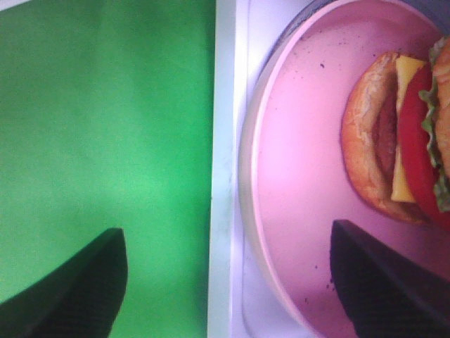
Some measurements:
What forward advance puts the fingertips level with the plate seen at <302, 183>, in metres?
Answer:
0.097 metres
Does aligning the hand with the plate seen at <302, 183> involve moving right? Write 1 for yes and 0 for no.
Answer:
1
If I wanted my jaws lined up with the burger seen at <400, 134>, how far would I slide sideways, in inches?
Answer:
4.0 inches to the right
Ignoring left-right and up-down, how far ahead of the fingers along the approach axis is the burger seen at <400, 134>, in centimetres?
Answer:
9.0 centimetres
